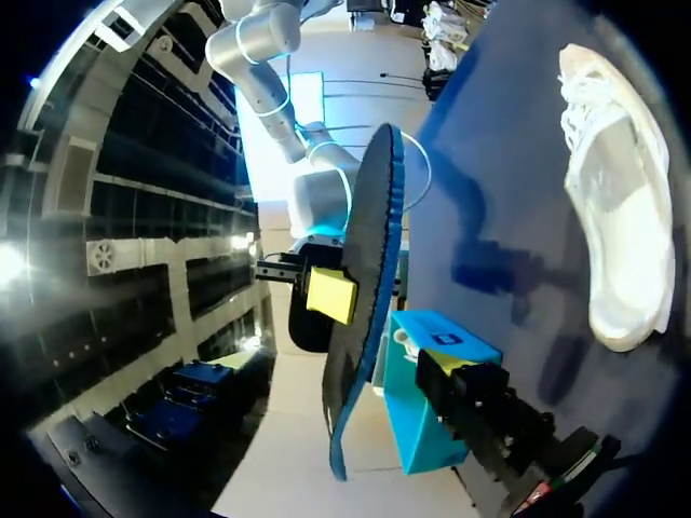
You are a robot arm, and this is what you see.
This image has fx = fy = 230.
Compare the depth of the surface at [371, 409] and the surface at [185, 141]; which is closer to the camera?
A. the surface at [185, 141]
B. the surface at [371, 409]
B
How far into the scene is the surface at [153, 325], counting from the camera?
A. 5.44m
B. 1.68m
C. 3.02m
D. 0.93m
C
How much farther than the surface at [493, 376] is the surface at [228, 161] from the camera?
A. 4.80m
B. 19.90m
C. 9.77m
D. 2.36m
A
I'd like the distance from the camera to the surface at [338, 91].
A. 1.86m
B. 3.52m
A
What's the camera depth reading for the surface at [314, 331]?
A. 0.15m
B. 0.22m
C. 0.49m
D. 0.33m
B
How far is the surface at [338, 91] away from the surface at [228, 161]?
A. 2.08m
B. 1.02m
C. 0.50m
D. 4.24m
D
